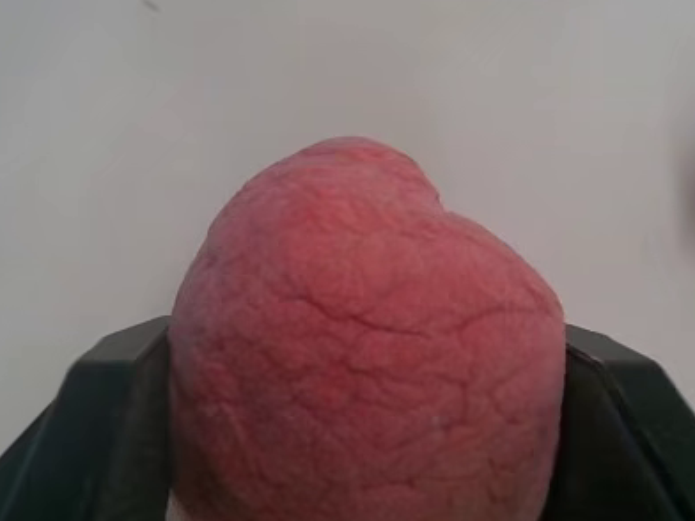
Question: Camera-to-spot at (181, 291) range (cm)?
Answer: about 8.6cm

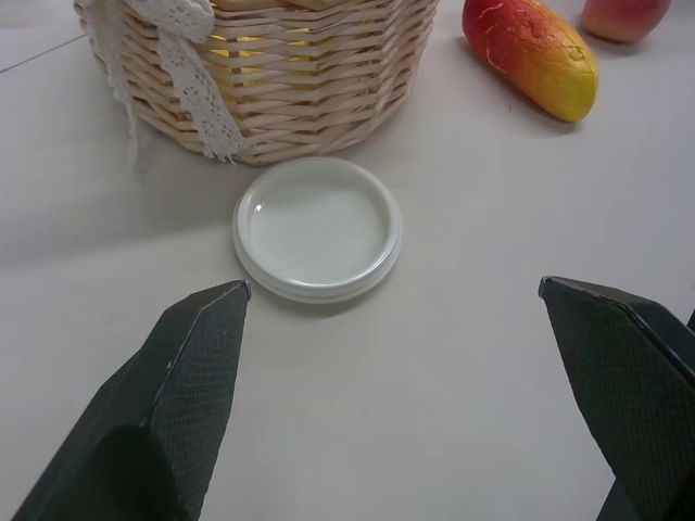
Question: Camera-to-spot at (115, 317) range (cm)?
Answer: about 19.3cm

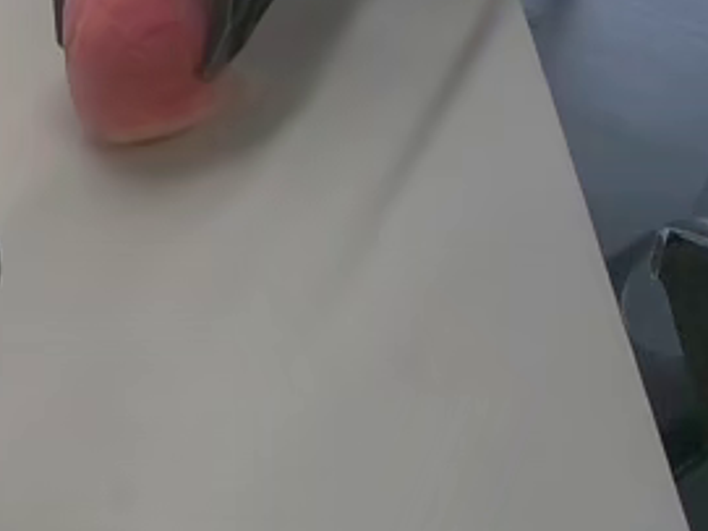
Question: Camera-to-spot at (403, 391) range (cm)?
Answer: about 28.4cm

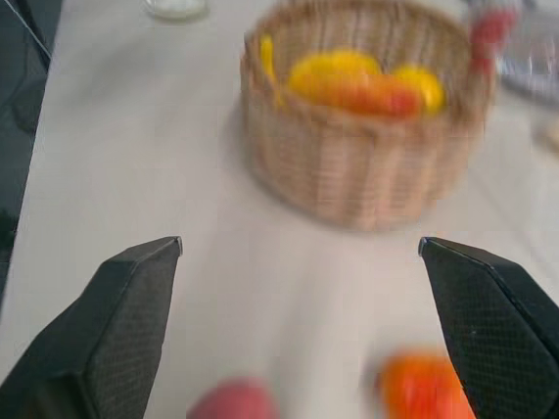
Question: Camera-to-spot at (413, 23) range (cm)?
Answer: about 35.5cm

